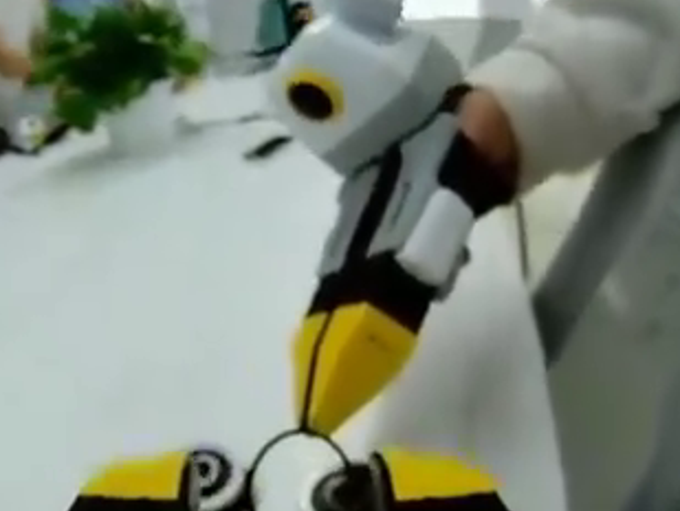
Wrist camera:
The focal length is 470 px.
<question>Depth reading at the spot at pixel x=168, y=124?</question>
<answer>817mm</answer>
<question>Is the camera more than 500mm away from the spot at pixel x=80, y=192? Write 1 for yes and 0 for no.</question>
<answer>1</answer>
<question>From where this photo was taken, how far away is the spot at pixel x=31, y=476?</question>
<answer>197mm</answer>
